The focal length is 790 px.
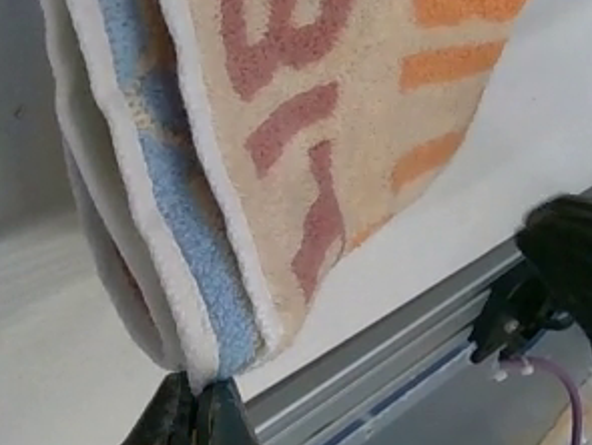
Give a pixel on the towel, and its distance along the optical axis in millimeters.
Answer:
(293,3), 143 millimeters

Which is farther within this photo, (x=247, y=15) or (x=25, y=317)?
(x=25, y=317)

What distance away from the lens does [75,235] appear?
0.172 metres

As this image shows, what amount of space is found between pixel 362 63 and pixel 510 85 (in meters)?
0.136

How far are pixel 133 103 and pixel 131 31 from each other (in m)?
0.011

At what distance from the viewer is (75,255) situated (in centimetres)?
17.6

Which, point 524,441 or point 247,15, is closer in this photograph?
point 247,15

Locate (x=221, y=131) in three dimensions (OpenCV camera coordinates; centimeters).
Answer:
(-1.3, -1.5, 13.3)

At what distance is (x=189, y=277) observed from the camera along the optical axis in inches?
4.94

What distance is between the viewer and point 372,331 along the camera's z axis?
0.347 m

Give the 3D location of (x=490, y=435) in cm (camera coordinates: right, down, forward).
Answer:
(17.4, 19.2, 70.6)

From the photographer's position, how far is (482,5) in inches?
7.62

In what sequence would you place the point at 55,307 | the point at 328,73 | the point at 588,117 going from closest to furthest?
the point at 328,73 < the point at 55,307 < the point at 588,117

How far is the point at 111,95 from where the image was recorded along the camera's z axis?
117 mm

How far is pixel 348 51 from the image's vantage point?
6.47 inches

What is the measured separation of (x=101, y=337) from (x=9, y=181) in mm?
66

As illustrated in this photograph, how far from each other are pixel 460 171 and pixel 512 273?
142 millimetres

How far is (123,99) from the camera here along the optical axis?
4.67 inches
